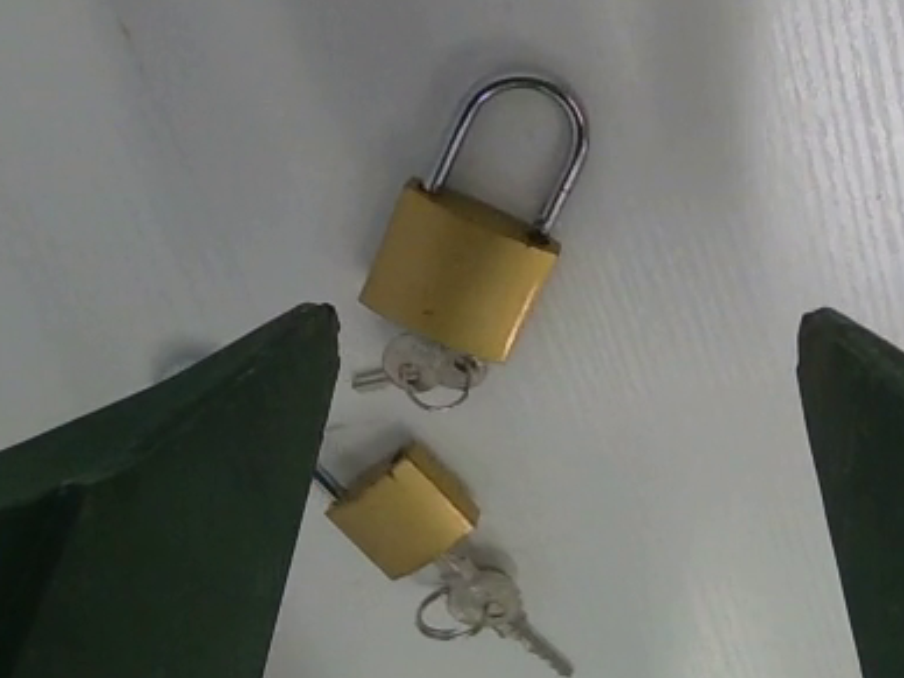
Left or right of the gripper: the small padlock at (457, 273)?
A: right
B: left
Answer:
B
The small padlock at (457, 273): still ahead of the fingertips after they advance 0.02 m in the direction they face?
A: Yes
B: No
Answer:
A
